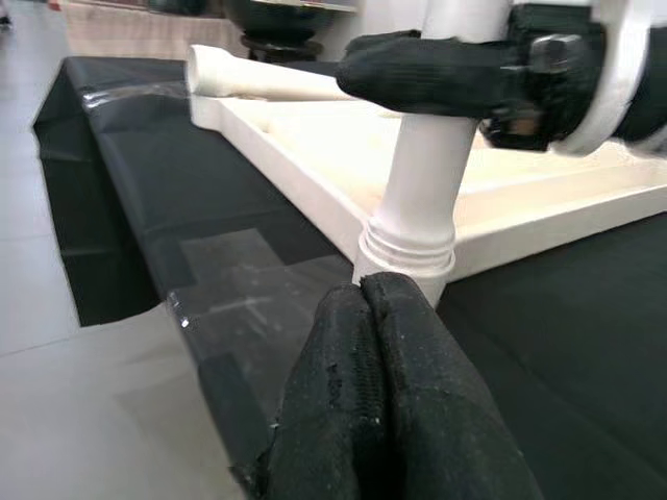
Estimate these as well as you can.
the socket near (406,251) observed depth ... 21.7 centimeters
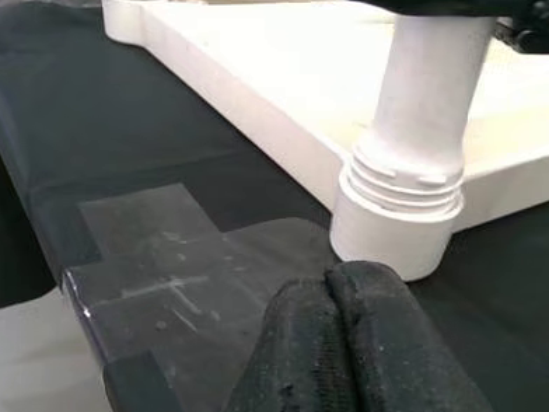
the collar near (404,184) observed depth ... 21.4 centimeters
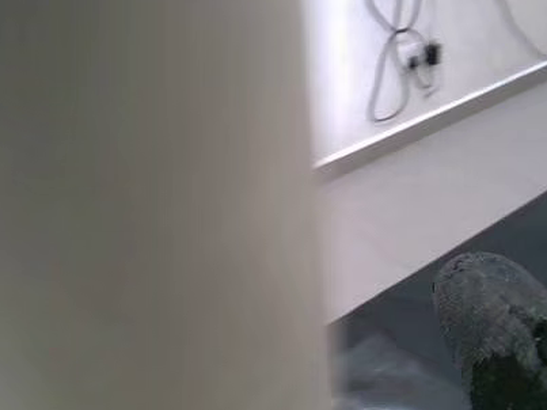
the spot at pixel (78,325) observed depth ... 4.0 centimeters
